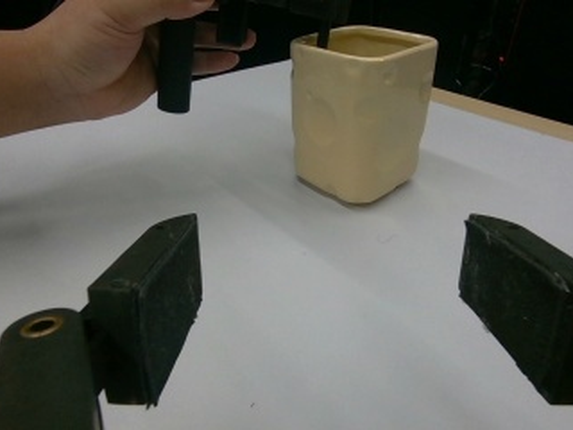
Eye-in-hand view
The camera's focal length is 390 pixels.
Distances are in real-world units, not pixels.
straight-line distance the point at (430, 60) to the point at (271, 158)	16.1 centimeters
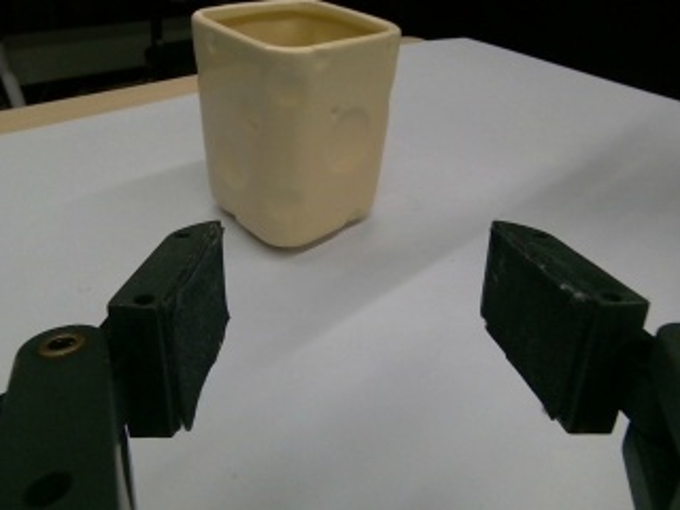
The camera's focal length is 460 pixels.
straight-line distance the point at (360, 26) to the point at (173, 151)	17.3 centimeters
